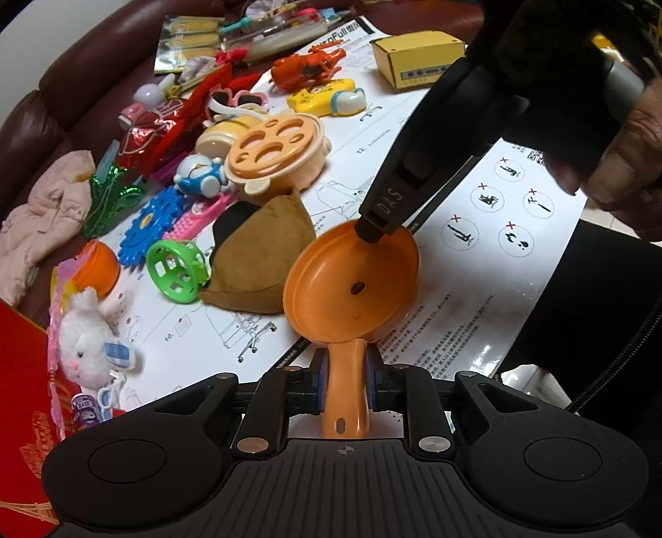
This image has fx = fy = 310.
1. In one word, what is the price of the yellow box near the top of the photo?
Unknown
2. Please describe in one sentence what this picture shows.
The picture shows a black gripper in front of an orange toy pan, with assorted colorful toys and other small items spread over a large printed white sheet beside a dark red sofa, while a person's hand holds a black device at the right.
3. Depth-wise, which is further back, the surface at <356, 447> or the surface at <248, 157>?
The surface at <248, 157>
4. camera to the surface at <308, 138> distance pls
261 mm
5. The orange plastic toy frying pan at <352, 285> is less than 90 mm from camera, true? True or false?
False
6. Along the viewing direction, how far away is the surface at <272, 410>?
76 mm
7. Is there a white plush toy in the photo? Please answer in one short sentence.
Yes, there is a white plush toy on the left side.
